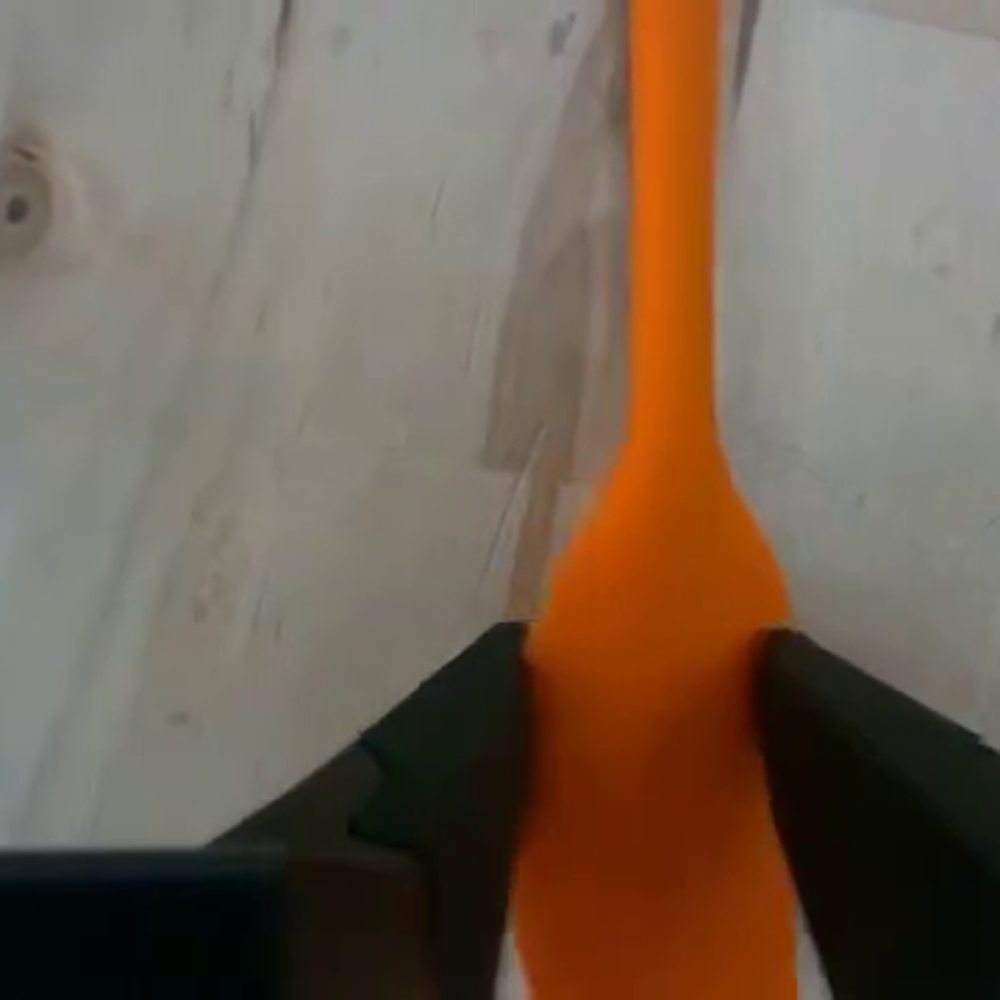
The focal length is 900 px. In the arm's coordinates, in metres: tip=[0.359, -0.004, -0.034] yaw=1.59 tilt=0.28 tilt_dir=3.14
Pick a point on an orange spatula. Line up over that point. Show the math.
Orange spatula: pixel (656, 668)
Going straight down, the gripper lands at: (643, 665)
Gap right in the picture ≈ 0.001 m
Gap up in the picture ≈ 0.003 m
Picture right, in the arm's axes = (cos(yaw), sin(yaw)) = (cos(1.59), sin(1.59)) = (-0.019, 1.000)
Picture up, in the arm's axes = (-sin(yaw), cos(yaw)) = (-1.000, -0.019)
Move = gap right * picture right + gap up * picture up = 0.001 * (-0.019, 1.000) + 0.003 * (-1.000, -0.019) = (-0.003, 0.001) m
Goal = tip + move = (0.359, -0.004) + (-0.003, 0.001) = (0.356, -0.003) m
Distance to move = sqrt((-0.003)^2 + 0.001^2) = 0.003 m
Already lined up (within 0.02 m)? 0.003 < 0.02, so yes
